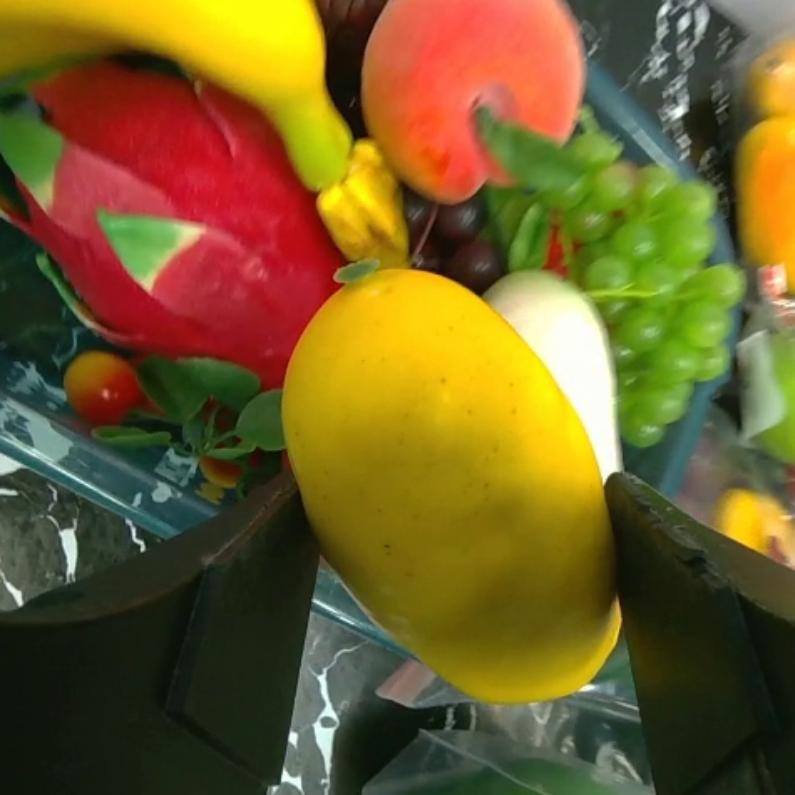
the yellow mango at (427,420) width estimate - 0.05 m
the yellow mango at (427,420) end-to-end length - 0.09 m
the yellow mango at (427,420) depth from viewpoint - 0.10 m
